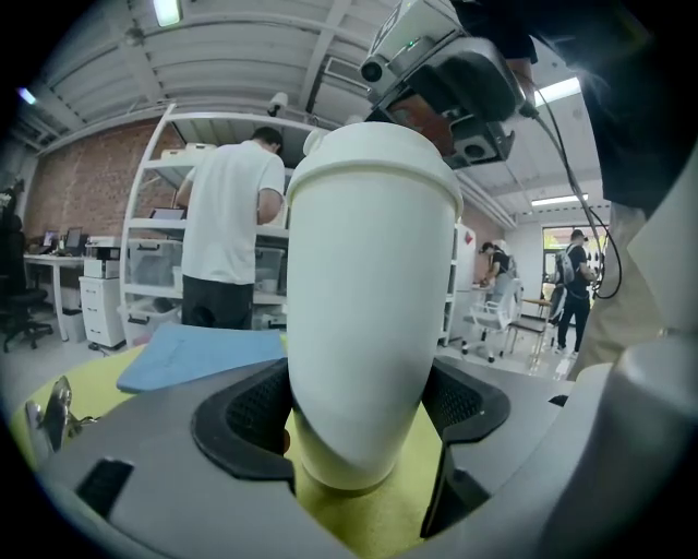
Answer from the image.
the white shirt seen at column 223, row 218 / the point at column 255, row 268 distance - 48.0 cm.
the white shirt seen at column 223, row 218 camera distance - 52.9 cm.
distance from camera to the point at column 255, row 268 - 96.5 cm.
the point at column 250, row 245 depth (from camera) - 63.2 cm.
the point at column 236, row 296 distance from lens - 58.5 cm.
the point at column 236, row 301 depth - 58.7 cm.
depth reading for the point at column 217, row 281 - 53.1 cm.
